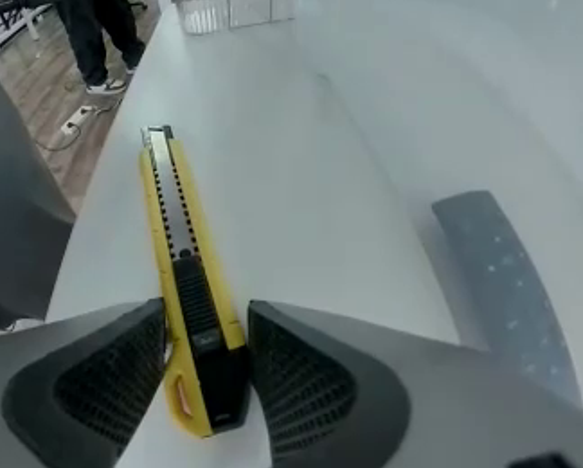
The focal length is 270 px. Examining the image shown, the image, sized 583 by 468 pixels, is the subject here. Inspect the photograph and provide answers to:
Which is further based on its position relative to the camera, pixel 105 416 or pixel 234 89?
pixel 234 89

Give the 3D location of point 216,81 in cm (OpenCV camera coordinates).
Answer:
(-5.7, -12.6, 19.8)

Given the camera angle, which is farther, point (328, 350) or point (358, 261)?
point (358, 261)

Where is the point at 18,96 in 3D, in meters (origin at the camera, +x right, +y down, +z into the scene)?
(-1.995, -0.983, 1.187)

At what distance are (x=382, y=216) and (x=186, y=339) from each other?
121 millimetres

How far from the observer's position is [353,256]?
5.85 inches

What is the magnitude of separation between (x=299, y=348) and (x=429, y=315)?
0.088 meters

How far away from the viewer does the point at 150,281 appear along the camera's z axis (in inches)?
4.77

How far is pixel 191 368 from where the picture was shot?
104 millimetres

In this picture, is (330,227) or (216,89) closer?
(330,227)

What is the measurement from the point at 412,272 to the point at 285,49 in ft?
0.727

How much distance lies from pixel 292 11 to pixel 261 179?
23.3 centimetres

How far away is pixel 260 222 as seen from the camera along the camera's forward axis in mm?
148

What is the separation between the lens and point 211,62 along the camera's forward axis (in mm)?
210

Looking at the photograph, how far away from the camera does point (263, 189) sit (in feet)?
0.517

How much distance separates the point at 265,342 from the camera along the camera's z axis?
3.88 inches

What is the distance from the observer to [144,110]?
171 mm
